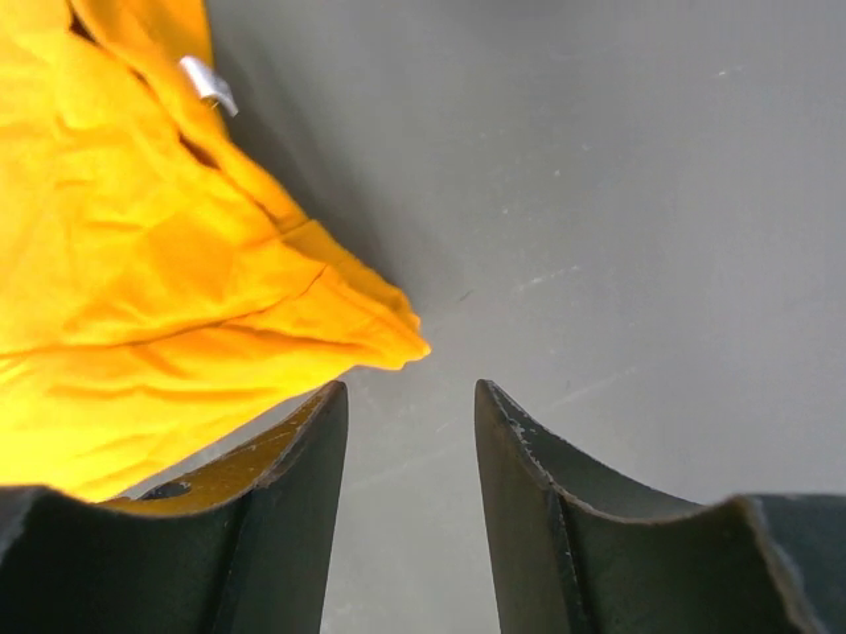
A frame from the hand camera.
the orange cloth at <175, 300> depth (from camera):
19.9 cm.
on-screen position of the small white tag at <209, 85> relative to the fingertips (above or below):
Above.
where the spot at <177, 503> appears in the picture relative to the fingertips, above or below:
Below.
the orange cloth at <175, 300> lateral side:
Left.
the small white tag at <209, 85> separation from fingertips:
11.9 cm.
